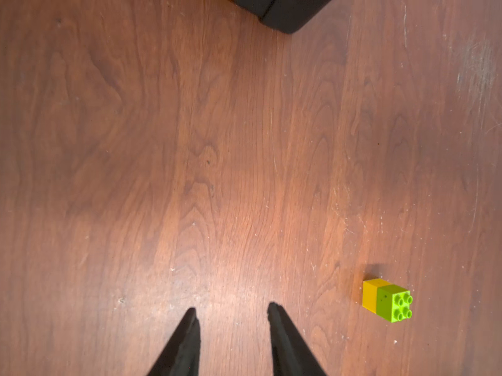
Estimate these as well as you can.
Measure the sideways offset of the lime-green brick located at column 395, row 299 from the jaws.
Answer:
18.2 cm right
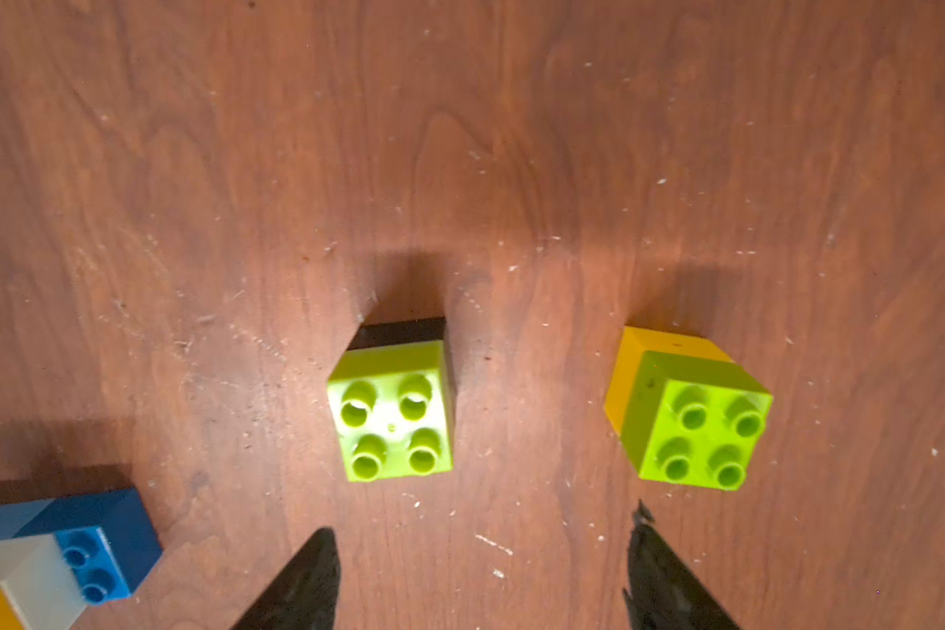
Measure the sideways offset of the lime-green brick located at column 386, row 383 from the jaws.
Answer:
3.1 cm left
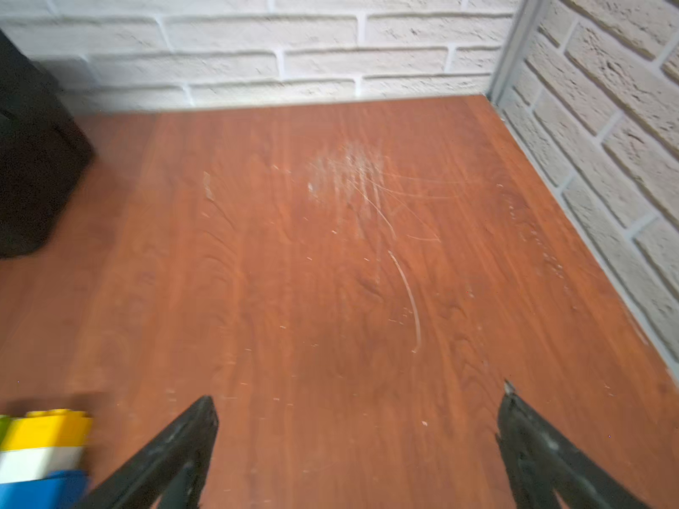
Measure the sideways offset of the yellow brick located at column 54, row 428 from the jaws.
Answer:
25.0 cm left
